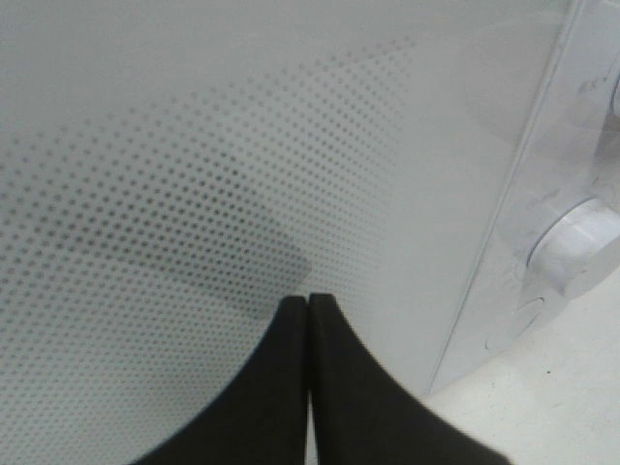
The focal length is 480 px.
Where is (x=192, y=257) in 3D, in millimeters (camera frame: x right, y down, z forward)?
(-29, 11, 119)

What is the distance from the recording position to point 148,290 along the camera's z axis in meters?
0.117

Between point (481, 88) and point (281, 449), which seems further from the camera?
point (481, 88)

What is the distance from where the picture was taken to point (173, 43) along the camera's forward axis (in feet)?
0.305

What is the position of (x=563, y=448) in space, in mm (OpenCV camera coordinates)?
(127, 118, 241)

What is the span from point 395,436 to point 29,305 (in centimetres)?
8.3

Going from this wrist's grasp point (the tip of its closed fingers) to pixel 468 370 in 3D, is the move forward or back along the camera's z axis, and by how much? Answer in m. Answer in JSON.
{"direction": "forward", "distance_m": 0.145}

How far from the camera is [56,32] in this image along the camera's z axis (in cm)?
8.3

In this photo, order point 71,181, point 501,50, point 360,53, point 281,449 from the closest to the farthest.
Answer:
1. point 281,449
2. point 71,181
3. point 360,53
4. point 501,50

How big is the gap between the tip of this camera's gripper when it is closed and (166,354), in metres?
0.040

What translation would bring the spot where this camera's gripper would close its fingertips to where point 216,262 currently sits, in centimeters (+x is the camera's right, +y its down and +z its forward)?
(-2.4, -1.9, 0.3)

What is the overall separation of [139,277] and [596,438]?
24.7cm

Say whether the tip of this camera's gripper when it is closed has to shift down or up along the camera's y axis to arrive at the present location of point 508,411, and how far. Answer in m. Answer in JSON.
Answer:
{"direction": "down", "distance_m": 0.074}

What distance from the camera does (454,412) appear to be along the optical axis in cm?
25.5

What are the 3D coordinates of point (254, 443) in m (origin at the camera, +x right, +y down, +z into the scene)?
(-0.007, 0.030, 0.063)

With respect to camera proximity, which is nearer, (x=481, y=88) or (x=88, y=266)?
(x=88, y=266)

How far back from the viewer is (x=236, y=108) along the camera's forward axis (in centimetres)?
10.6

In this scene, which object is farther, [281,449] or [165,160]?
[165,160]

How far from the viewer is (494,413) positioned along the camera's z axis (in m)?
0.254

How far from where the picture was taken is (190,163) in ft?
0.349

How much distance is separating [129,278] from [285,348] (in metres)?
0.045

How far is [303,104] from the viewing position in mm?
115

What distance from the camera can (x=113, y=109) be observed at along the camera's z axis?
0.093 meters

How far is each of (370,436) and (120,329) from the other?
0.078 metres

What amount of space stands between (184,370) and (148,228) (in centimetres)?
5.0

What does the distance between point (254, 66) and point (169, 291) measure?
59mm

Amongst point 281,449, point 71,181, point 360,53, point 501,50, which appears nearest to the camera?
point 281,449
